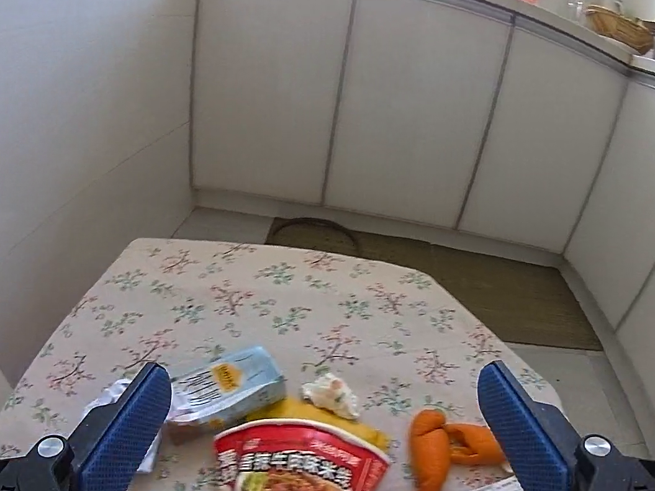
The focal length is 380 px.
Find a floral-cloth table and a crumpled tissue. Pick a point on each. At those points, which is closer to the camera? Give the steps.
Floral-cloth table: at (265, 303), depth ≈ 44.9 cm
Crumpled tissue: at (331, 395), depth ≈ 34.4 cm
Depths: 34.4 < 44.9
Answer: crumpled tissue
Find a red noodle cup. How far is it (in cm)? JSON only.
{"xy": [299, 480], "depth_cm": 23.7}
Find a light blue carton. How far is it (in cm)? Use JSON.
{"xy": [228, 393], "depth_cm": 32.1}
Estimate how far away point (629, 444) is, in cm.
59.4
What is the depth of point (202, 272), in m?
0.481
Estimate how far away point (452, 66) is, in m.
0.830
